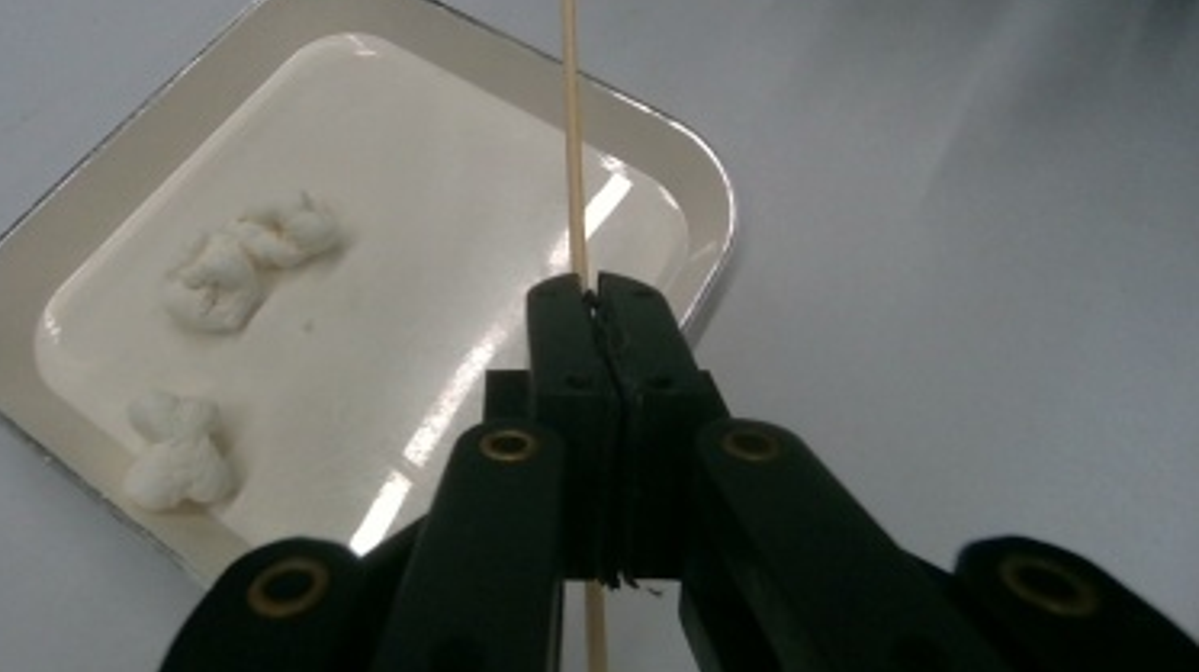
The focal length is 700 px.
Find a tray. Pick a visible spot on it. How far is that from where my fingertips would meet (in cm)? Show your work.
Where the fingertips would meet: pixel (577, 339), depth ≈ 11.4 cm
Tray: pixel (358, 101), depth ≈ 20.6 cm
Ahead = object depth - fingertip depth = 20.6 - 11.4 = 9.2 cm
Right of the fingertips ≈ -5.7 cm
Down from the fingertips ≈ -6.4 cm
Distance = √(ahead² + right² + down²) = √(9.2² + (-5.7)² + (-6.4)²) = 12.6 cm
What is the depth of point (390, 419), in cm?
16.8
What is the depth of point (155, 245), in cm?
18.6
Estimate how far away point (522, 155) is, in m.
0.198
